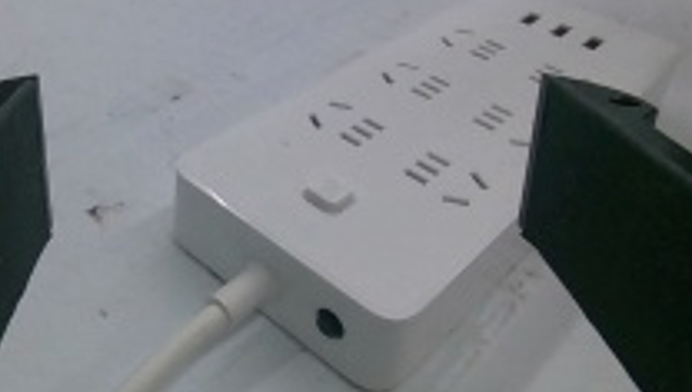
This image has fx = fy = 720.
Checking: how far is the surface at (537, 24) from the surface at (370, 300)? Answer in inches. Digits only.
7.3
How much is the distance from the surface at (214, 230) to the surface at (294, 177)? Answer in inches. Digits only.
1.1
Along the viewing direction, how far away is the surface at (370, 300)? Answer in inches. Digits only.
7.4
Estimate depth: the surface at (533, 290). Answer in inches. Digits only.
9.5
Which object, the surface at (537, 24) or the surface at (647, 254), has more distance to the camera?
surface at (537, 24)
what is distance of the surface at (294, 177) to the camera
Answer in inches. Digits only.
8.6
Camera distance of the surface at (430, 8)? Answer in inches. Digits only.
15.4
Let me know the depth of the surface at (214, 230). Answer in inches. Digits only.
8.4
